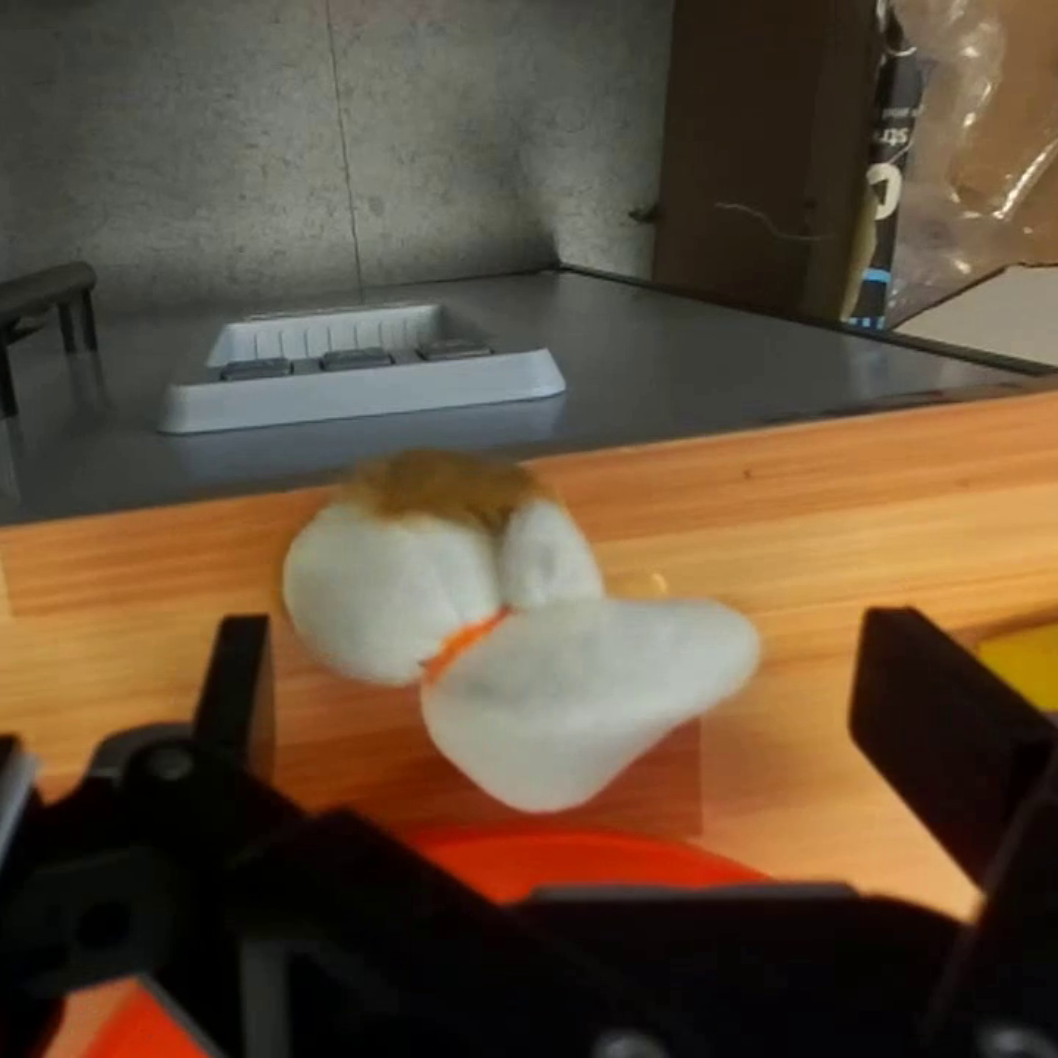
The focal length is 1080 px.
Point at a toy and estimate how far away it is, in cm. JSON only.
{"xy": [450, 604], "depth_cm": 14.9}
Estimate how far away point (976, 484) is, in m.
0.184
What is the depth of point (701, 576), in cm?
18.6
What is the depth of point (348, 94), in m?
0.647
